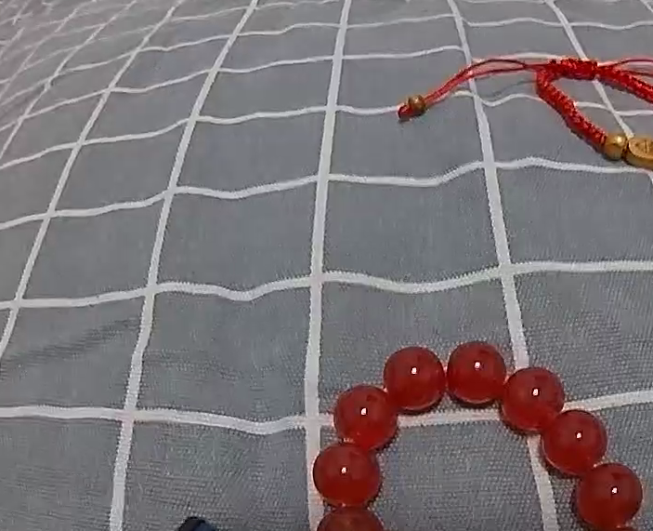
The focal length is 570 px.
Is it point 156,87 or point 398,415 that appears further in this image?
point 156,87

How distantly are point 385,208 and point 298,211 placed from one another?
2.4 centimetres

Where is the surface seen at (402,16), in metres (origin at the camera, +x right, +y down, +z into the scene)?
(0.029, -0.115, 0.243)

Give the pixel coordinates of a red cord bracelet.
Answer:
(614, 121)

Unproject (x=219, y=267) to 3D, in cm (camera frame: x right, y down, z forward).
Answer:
(-2.9, 0.0, 15.5)

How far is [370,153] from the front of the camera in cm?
17.3

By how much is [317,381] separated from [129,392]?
48mm

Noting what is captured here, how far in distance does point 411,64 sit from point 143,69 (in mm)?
120

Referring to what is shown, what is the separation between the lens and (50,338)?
15.0 centimetres

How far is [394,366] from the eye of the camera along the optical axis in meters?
0.122

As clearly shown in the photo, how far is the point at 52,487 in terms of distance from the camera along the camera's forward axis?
122 millimetres

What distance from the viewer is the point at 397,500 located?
0.109 m

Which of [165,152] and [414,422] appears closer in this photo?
[414,422]

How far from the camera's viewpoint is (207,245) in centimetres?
16.0

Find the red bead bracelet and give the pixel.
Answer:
[482,522]

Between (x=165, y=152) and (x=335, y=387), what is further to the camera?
(x=165, y=152)

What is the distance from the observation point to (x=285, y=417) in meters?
0.125

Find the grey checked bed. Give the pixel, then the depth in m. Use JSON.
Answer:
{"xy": [257, 179], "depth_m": 0.174}

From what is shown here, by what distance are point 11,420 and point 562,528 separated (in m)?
0.140

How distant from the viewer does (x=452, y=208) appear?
5.99 inches
